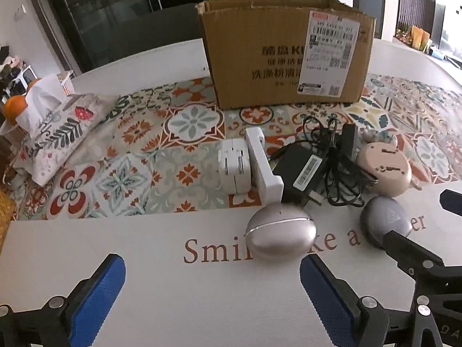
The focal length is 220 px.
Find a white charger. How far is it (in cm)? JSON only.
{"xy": [235, 166], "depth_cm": 20.0}
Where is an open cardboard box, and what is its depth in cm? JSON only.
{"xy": [287, 55], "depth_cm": 23.3}
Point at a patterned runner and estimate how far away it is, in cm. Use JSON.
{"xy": [142, 164], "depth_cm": 28.7}
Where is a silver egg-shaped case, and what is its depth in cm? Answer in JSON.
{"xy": [282, 233], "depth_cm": 17.6}
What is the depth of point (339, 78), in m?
0.252
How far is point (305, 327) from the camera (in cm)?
15.3
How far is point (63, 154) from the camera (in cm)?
30.6
